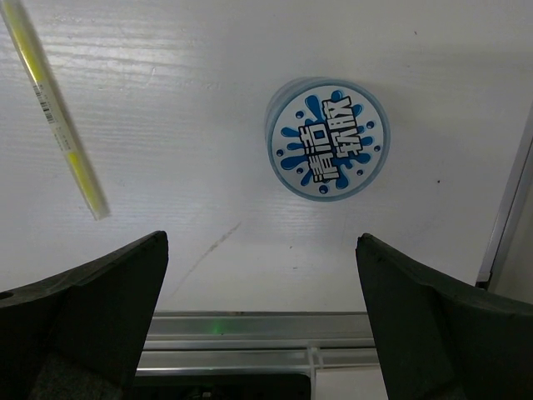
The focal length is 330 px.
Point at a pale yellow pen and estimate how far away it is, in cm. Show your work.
Location: (27, 43)
Endpoints: (44, 112), (63, 104)
Apparent size = √((63 − 44)² + (112 − 104)²) = 21 px
Physical size ≈ 1.3 cm
Depth = focal length × physical size ÷ apparent size = 330 × 1.3 ÷ 21 = 20.4 cm
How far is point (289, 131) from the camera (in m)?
0.163
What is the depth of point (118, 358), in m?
0.103
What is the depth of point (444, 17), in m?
0.208
